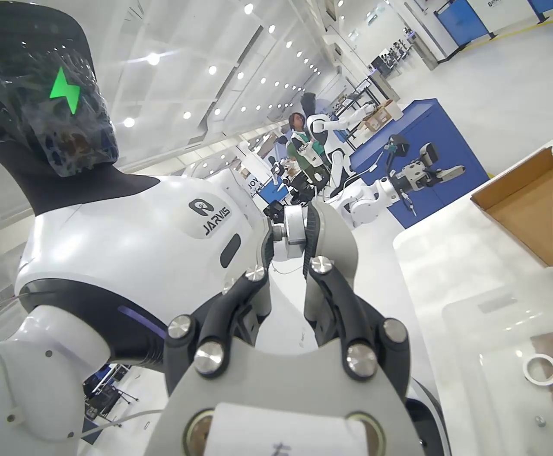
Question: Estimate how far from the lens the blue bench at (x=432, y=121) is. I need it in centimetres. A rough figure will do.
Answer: Approx. 127 centimetres

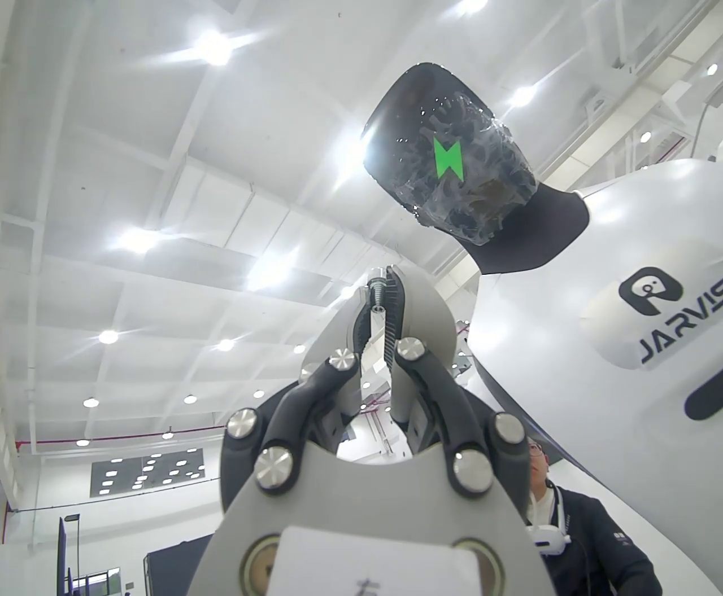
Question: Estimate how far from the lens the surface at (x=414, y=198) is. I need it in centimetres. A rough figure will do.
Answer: Approx. 34 centimetres

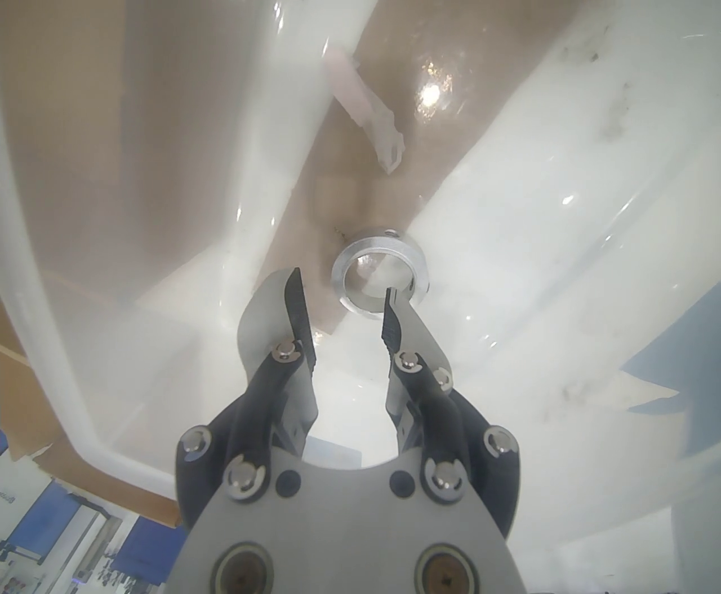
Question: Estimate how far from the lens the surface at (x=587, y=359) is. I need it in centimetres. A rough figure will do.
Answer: Approx. 16 centimetres

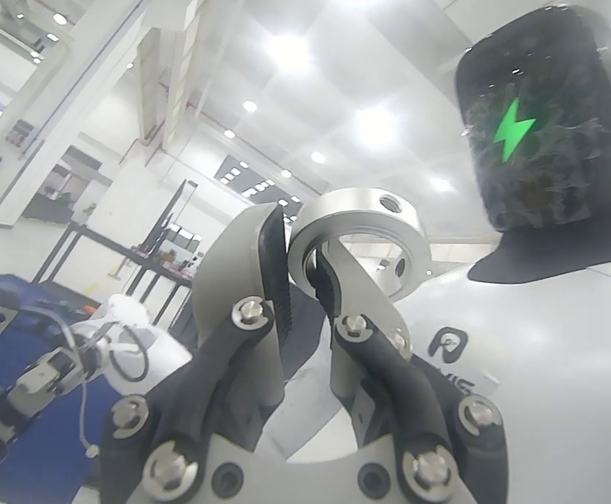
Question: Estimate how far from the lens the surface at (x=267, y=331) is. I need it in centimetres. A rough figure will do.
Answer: Approx. 9 centimetres

